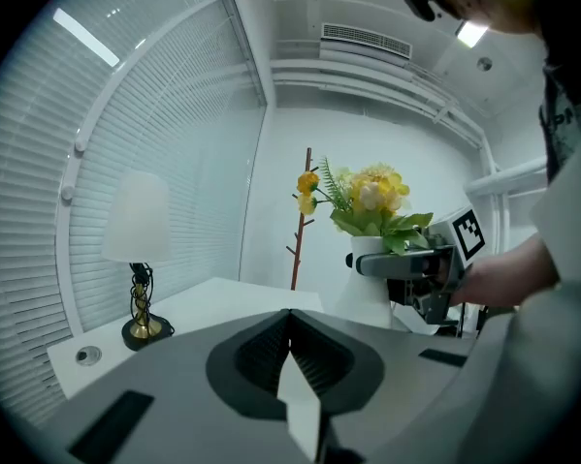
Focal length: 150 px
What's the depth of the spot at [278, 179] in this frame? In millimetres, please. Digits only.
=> 1455
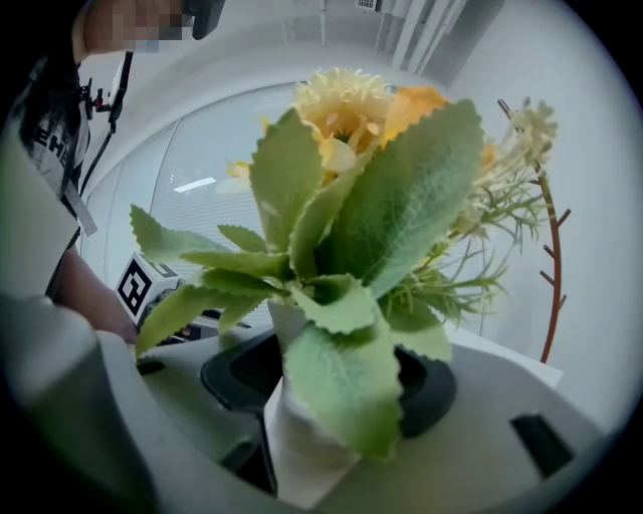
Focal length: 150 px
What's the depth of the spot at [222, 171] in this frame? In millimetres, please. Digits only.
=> 722
